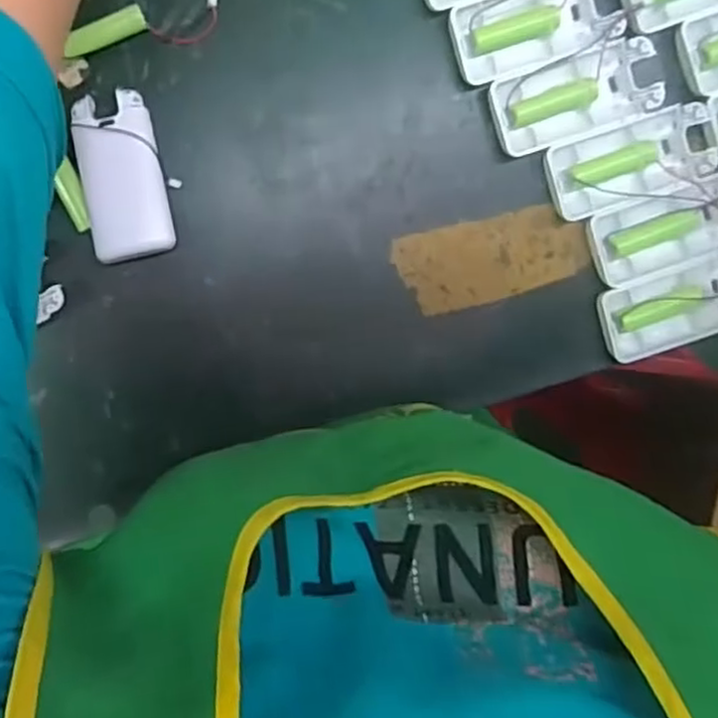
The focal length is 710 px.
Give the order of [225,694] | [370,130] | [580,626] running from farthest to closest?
[370,130] → [580,626] → [225,694]

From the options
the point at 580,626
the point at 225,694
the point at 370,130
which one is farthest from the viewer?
the point at 370,130

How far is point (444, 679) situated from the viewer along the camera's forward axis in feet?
0.835

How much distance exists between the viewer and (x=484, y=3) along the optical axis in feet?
1.300

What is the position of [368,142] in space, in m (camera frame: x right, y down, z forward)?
(0.005, -0.127, 0.411)

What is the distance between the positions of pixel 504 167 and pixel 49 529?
1.134ft

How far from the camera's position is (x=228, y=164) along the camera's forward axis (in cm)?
40.2

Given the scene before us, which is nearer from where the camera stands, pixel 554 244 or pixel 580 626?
pixel 580 626

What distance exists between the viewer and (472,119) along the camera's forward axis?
0.421 m

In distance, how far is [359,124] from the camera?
40.7 cm

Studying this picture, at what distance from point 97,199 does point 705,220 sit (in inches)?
14.04

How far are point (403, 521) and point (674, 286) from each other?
0.247 m

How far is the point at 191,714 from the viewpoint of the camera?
21.0cm

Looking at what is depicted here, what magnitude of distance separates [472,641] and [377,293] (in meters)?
0.216

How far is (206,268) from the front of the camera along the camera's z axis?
41.4 cm

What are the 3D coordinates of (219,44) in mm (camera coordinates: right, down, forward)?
(-80, -181, 389)

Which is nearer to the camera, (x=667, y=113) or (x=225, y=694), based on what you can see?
(x=225, y=694)

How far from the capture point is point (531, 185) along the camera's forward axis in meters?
0.434

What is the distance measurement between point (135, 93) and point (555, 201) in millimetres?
251

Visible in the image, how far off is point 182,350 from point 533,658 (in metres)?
0.250

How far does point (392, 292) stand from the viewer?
0.434 m

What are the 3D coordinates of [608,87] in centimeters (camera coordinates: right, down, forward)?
(14.6, -16.1, 42.6)

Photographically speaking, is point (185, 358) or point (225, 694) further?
point (185, 358)
